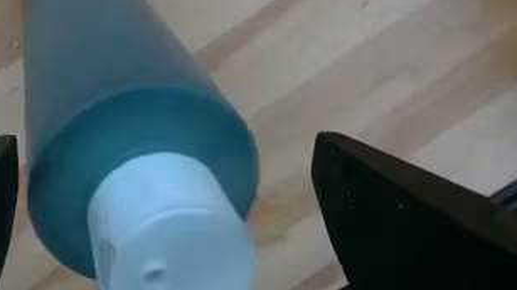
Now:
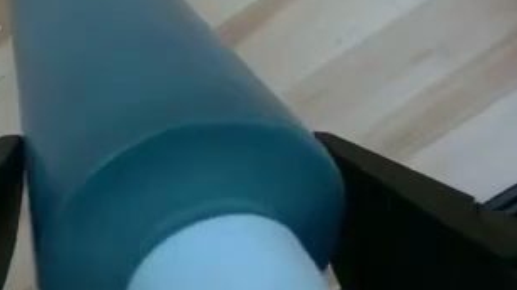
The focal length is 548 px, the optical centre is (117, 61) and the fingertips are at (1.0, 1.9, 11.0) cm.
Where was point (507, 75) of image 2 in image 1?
[470, 95]
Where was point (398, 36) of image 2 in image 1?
[368, 57]
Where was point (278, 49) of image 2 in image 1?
[261, 67]
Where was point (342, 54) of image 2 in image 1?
[319, 73]
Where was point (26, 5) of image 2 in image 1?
[39, 22]
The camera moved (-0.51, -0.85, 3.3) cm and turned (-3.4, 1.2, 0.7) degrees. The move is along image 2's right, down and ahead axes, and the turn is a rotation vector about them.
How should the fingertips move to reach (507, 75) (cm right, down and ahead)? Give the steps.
Same point in image 1: (470, 95)
Lens distortion: small
Without the rotation = (470, 95) rotated by (3.4, -1.2, -0.7) degrees = (454, 58)
Disparity in x = 454 − 507 = -53 px
Pixels from centre = 454 − 117 = 337 px
Depth = (focal length × move right − pixels from centre × move ahead) / disparity = (548 × (-0.51) − 337 × 3.3) / (-53) = (-279.48 − 1112.1) / (-53) = -1391.58 / (-53) = 26.3 cm
Right of the camera ≈ 19.0 cm
Down from the camera ≈ 0.7 cm
Offset = (right, down, depth) − fingertips = (19.0, 0.7, 26.3) − (1.0, 1.9, 11.0) = (18.0, -1.2, 15.3) cm
Between the fingers? no
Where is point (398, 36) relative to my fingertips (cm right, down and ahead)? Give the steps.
Same point in image 1: (368, 57)
Lens distortion: small
Without the rotation = (368, 57) rotated by (3.4, -1.2, -0.7) degrees = (355, 22)
Disparity in x = 355 − 398 = -43 px
Pixels from centre = 355 − 117 = 238 px
Depth = (focal length × move right − pixels from centre × move ahead) / disparity = (548 × (-0.51) − 238 × 3.3) / (-43) = (-279.48 − 785.4) / (-43) = -1064.88 / (-43) = 24.8 cm
Right of the camera = (x − centre x) × depth / focal length = (398 − 117) × 24.8 / 548 = 12.7 cm
Down from the camera = (y − centre y) × depth / focal length = (36 − 61) × 24.8 / 548 = -1.1 cm
Offset = (right, down, depth) − fingertips = (12.7, -1.1, 24.8) − (1.0, 1.9, 11.0) = (11.7, -3.0, 13.8) cm
Between the fingers? no
